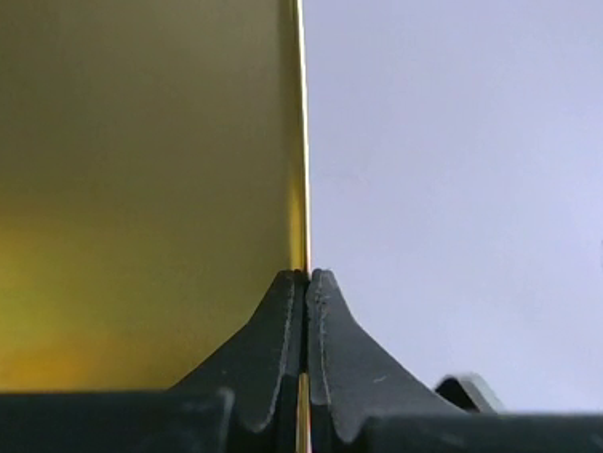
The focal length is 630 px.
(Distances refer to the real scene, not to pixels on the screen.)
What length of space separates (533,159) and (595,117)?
0.090 metres

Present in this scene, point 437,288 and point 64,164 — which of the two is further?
point 437,288

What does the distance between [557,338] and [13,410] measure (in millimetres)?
771

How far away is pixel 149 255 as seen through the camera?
0.634 feet

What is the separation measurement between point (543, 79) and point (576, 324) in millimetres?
286

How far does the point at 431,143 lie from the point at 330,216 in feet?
0.454

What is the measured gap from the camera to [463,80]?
68.6 cm

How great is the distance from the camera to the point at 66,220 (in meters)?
0.192

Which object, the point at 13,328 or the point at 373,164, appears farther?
the point at 373,164

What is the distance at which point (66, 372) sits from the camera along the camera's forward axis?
0.647ft

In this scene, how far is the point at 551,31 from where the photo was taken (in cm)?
69.4

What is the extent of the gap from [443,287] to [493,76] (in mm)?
243

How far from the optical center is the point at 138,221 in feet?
0.632

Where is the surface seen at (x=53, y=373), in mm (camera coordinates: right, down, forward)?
(-78, 46, 197)

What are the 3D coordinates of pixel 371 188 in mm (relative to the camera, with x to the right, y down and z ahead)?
(77, -43, 688)

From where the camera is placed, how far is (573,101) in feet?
2.312

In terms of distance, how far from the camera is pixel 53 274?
0.194 m

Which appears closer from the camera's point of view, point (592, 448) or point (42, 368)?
point (592, 448)

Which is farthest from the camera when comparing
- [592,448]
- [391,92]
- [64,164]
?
[391,92]

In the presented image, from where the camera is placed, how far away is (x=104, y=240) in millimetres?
193

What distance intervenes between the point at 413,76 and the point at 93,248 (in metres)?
0.549

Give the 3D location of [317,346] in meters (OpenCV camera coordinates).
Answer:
(0.002, 0.018, 0.098)

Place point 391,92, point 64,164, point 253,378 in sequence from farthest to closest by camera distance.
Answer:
point 391,92, point 64,164, point 253,378
